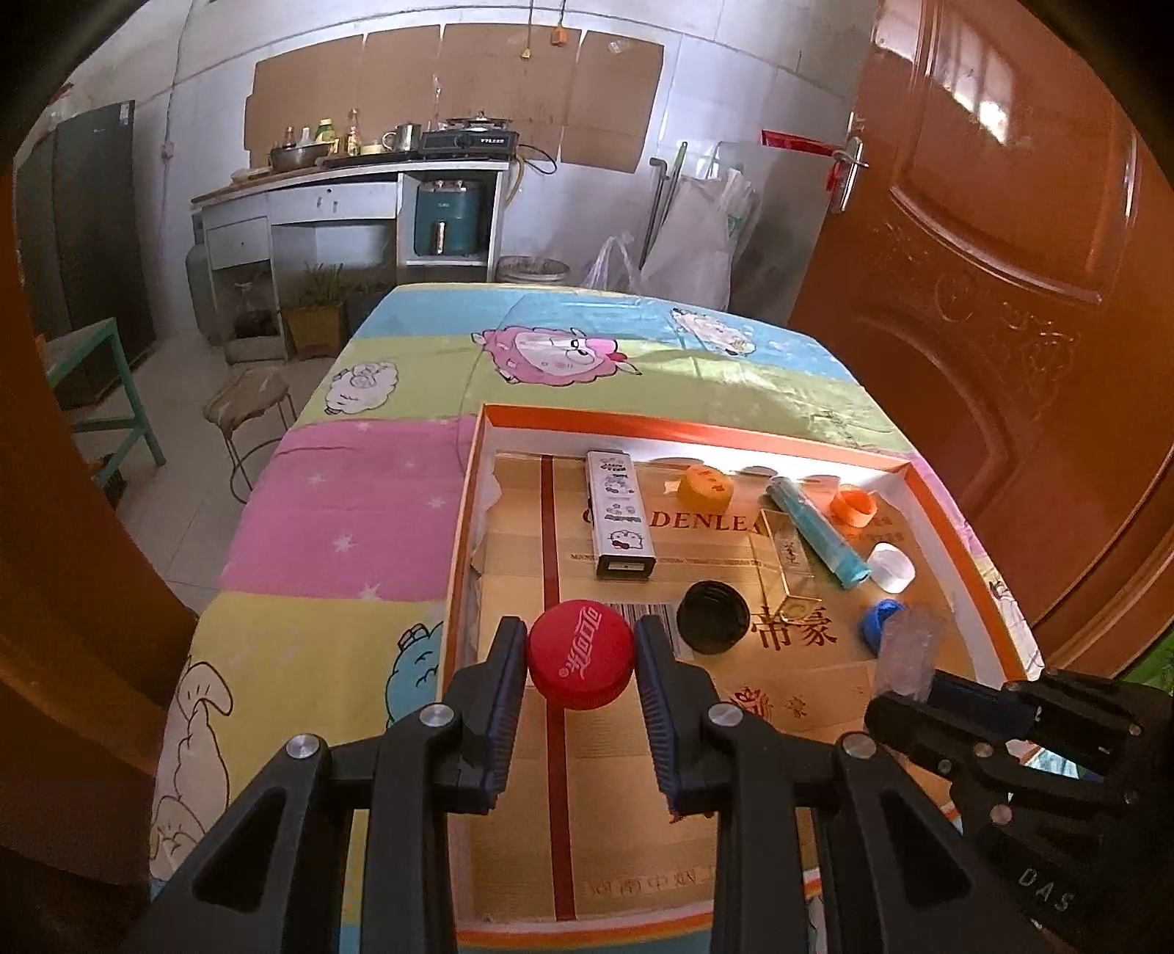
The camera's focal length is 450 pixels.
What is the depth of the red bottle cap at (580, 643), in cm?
12.3
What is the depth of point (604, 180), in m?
1.485
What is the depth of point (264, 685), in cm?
13.3
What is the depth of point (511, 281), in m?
1.483
